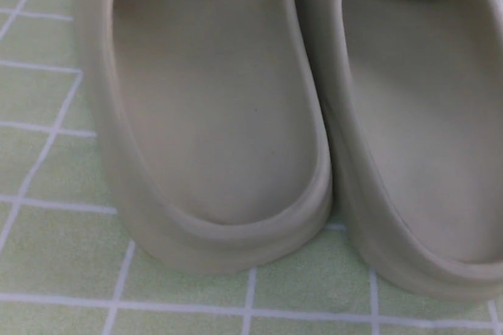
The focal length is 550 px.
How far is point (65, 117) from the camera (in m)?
0.254
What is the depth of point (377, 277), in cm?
22.2
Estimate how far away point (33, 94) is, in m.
0.260
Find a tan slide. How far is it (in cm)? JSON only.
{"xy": [194, 58], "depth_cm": 26.9}
